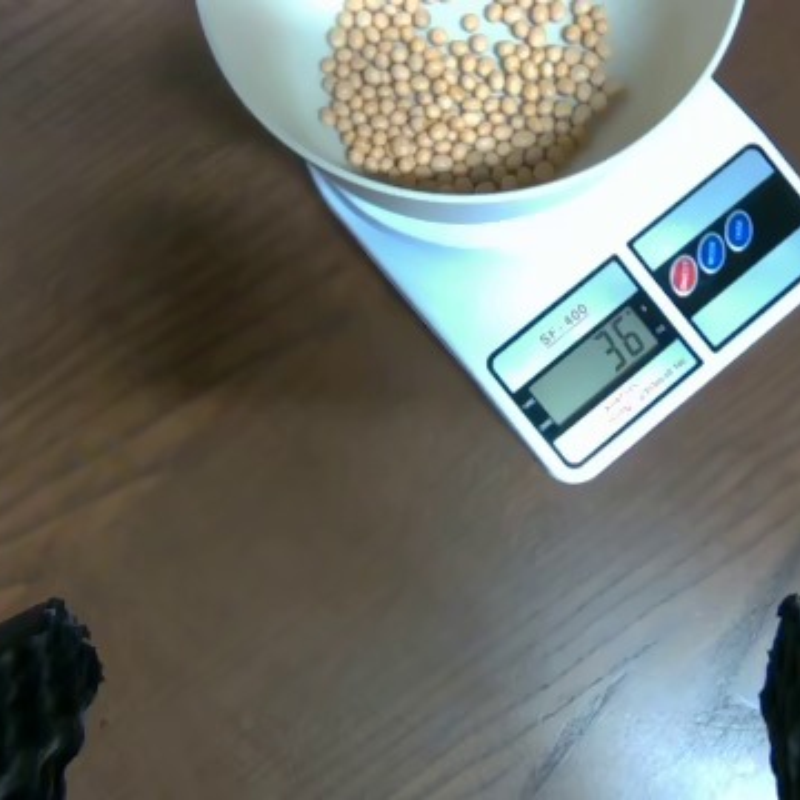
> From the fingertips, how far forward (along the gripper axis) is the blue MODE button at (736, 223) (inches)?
8.7
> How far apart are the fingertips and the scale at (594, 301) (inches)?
8.4
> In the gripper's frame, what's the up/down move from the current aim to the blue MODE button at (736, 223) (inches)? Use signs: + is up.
0.3
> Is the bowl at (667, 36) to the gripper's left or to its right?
right
